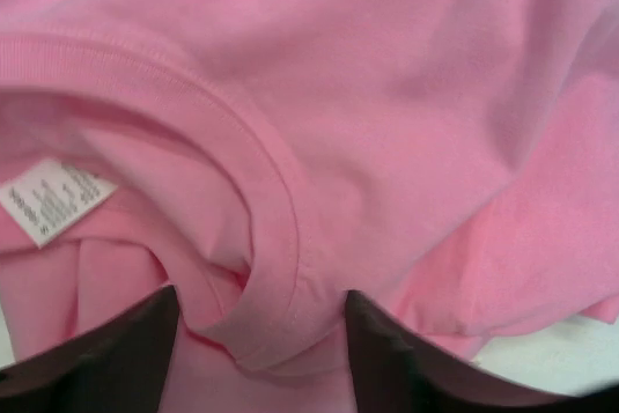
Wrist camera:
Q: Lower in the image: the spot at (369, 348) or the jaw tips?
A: The spot at (369, 348)
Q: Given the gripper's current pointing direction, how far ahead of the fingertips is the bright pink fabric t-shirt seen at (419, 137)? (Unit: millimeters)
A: 55 mm
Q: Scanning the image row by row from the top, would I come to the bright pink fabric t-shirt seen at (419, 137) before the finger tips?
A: Yes
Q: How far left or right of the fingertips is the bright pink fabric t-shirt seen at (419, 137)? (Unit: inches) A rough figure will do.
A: Right by 2 in
